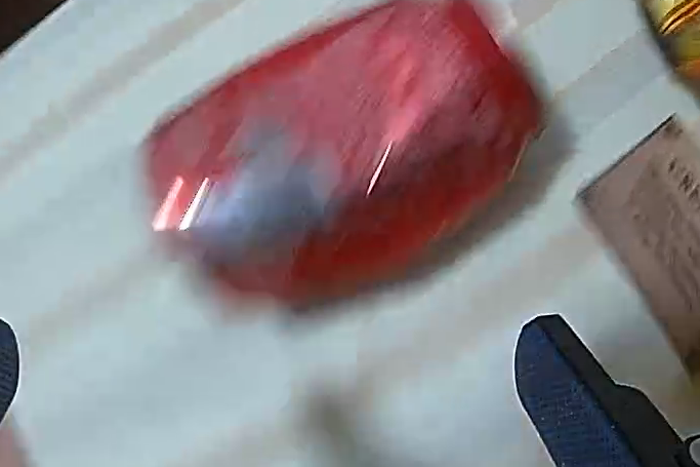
Q: To keep a napkin apart from the brown paper slip, which side of the photo, right or left, should it be placed on?
A: left
Q: If this photo were printed on thin paper, held up to a light and viewed from the back, on which side would the brown paper slip be: left or right?
A: left
